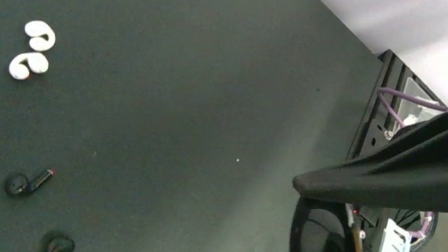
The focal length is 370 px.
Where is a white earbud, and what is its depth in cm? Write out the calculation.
Position in the image: (36, 27)
Opposite edges: (36, 20), (45, 50)
Span in the image = √((45 − 36)² + (50 − 20)²) = 31 px
Actual span ≈ 2.9 cm
Depth = focal length × actual span ÷ span in the image = 370 × 2.9 ÷ 31 = 34.6 cm
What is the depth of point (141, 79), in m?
0.38
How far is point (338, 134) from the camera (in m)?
0.52
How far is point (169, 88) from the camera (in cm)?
39.3
